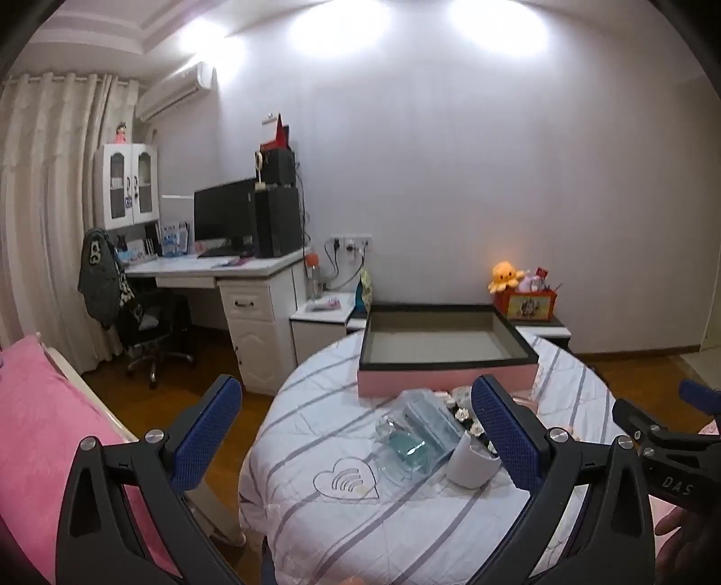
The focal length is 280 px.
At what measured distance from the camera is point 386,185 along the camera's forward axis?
145.6 centimetres

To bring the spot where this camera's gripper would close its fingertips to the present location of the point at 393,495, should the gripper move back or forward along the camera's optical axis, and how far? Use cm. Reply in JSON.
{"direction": "forward", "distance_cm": 9.5}

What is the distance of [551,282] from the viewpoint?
137.1 cm

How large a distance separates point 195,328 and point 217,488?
1.672 meters

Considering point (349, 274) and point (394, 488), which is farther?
point (349, 274)

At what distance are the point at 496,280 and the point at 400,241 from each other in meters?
0.579

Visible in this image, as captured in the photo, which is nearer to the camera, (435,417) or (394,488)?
(394,488)

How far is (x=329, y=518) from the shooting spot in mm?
203

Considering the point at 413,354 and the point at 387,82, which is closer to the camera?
the point at 413,354

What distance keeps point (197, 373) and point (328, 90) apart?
200.0cm

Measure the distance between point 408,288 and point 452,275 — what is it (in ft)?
0.891

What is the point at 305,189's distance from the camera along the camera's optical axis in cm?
156.9

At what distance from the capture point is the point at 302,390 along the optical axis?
40.7cm

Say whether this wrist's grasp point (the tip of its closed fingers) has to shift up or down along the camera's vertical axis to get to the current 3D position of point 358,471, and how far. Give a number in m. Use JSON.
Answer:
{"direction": "down", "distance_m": 0.157}

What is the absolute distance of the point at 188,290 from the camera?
6.634 ft

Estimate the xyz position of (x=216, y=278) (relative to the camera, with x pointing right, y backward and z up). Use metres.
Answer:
(-0.685, -1.264, 0.088)

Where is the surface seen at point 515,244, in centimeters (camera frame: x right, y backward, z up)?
(92.0, -137.3, 29.3)

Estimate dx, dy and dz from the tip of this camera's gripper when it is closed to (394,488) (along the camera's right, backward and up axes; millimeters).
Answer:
(42, -105, -164)

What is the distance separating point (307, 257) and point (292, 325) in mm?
404

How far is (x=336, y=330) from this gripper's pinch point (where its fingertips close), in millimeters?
1249

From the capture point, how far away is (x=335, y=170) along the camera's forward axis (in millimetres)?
1493

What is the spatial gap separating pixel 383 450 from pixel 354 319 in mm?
1143

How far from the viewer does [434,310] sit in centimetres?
58.4

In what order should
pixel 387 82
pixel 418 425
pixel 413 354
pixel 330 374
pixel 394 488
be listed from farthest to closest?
pixel 387 82 → pixel 413 354 → pixel 330 374 → pixel 418 425 → pixel 394 488

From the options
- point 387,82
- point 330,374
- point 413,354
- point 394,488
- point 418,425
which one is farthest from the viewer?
point 387,82

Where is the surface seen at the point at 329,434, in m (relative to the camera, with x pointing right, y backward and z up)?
(-0.031, -0.317, -0.174)

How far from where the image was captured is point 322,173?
1516 millimetres
